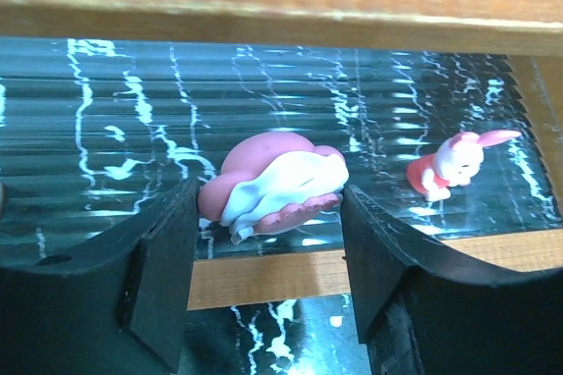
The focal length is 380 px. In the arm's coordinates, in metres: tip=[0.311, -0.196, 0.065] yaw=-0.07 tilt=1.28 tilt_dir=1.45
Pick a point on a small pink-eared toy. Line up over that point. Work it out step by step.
Small pink-eared toy: at (456, 162)
Spot straight below the gripper: (272, 195)
Offset right in the picture: about 0.083 m
Offset up in the picture: about 0.020 m
Picture right, in the arm's axes = (cos(yaw), sin(yaw)) = (cos(-0.07), sin(-0.07)) = (0.998, -0.070)
Picture up, in the arm's axes = (-sin(yaw), cos(yaw)) = (0.070, 0.998)
Move = offset right * picture right + offset up * picture up = 0.083 * (0.998, -0.070) + 0.020 * (0.070, 0.998) = (0.084, 0.014) m
Goal = tip + move = (0.311, -0.196) + (0.084, 0.014) = (0.395, -0.182) m
Distance to move = sqrt(0.084^2 + 0.014^2) = 0.085 m
Lined up already (within 0.02 m)? 0.085 >= 0.02, so no
